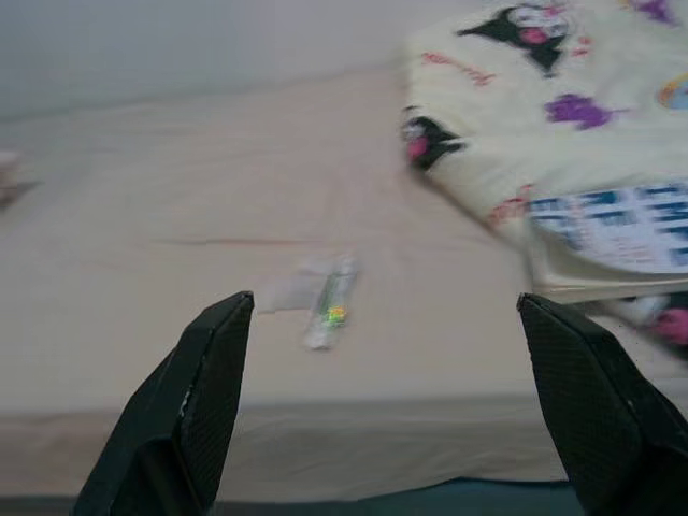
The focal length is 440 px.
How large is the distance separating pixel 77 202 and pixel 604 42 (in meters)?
1.067

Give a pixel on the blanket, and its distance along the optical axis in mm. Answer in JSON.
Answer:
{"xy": [559, 118], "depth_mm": 698}

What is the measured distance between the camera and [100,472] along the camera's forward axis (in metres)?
0.062

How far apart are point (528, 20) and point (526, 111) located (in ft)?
0.951

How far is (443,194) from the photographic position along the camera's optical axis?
0.682m

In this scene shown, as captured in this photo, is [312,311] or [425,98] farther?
[425,98]

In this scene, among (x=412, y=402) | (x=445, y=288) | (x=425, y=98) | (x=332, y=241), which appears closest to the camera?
(x=412, y=402)

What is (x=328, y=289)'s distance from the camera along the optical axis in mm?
574

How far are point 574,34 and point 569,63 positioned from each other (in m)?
0.092

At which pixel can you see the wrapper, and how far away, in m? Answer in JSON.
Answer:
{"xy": [326, 302], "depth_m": 0.557}

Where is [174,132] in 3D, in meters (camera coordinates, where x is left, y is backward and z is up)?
(0.390, -1.001, 0.272)

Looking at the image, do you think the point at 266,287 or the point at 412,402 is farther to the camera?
the point at 266,287

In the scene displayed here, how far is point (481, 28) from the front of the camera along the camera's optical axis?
0.897 metres

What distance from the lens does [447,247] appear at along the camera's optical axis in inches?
23.63

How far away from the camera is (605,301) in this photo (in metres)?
0.464

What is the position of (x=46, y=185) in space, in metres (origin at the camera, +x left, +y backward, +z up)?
(0.635, -0.927, 0.140)

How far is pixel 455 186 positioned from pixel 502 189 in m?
0.073

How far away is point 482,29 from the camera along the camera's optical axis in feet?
2.936

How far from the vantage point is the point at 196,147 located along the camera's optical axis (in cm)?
93.2
